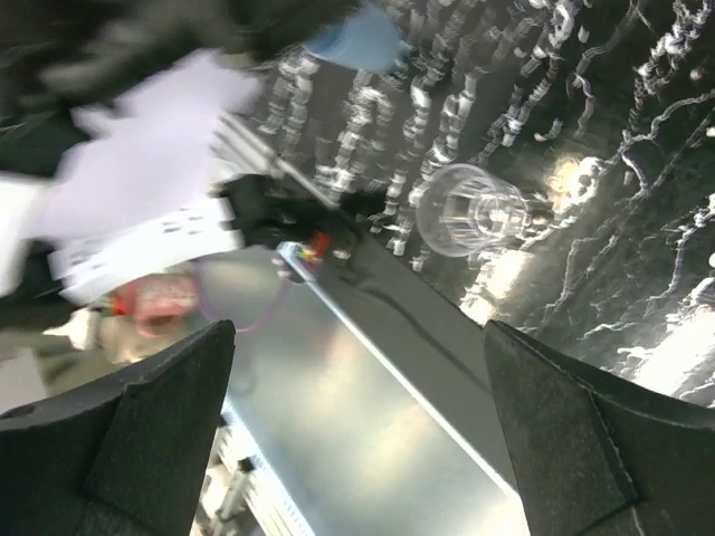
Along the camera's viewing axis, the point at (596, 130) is 39 cm out.
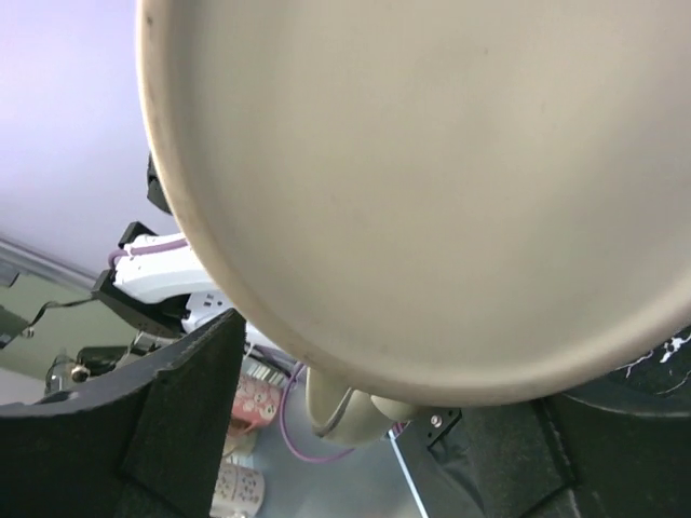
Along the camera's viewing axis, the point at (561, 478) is 7 cm out.
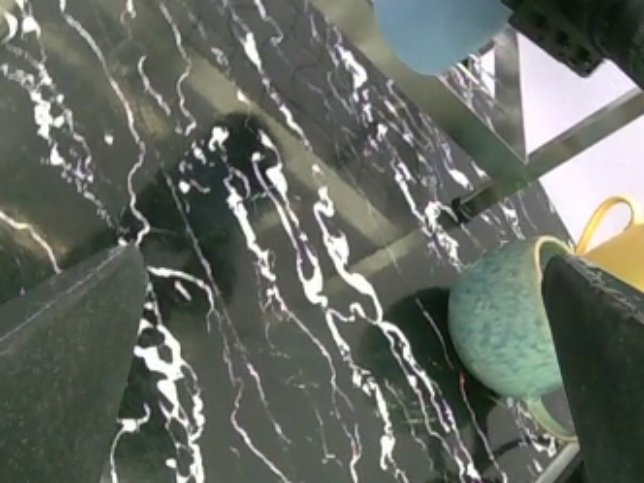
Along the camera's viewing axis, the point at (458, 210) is 65 cm out.
